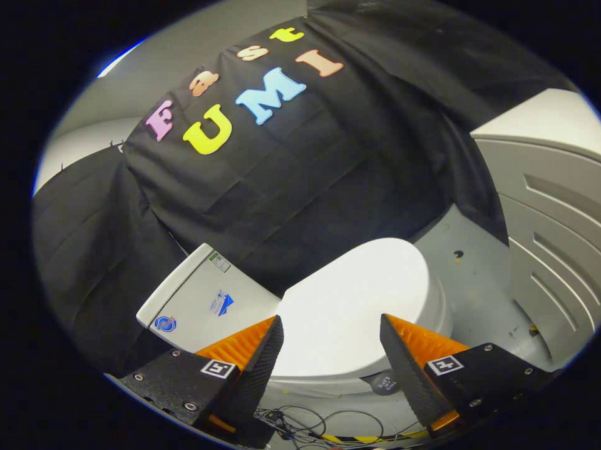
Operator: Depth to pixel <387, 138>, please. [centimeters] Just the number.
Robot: 90.9
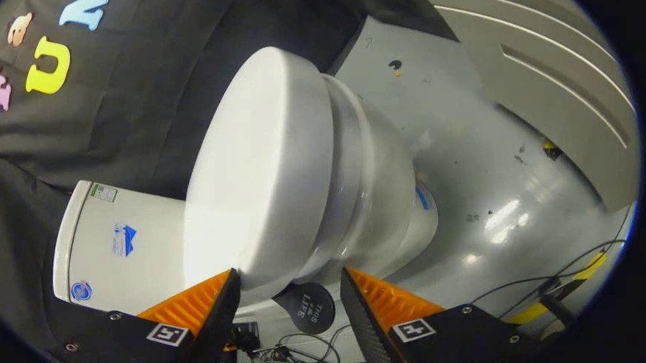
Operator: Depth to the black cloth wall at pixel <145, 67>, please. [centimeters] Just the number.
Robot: 64.5
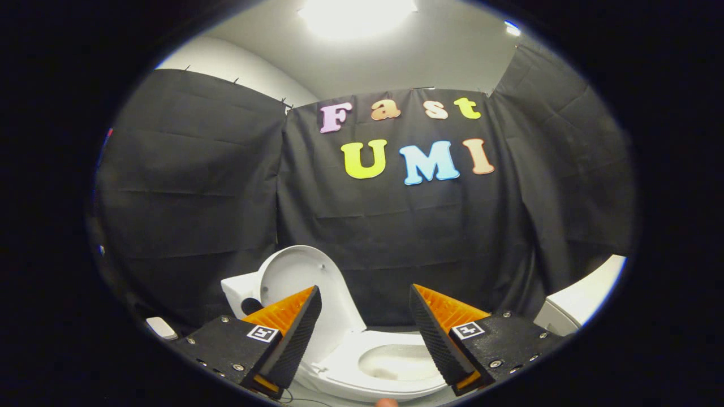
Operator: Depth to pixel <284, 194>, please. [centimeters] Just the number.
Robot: 118.2
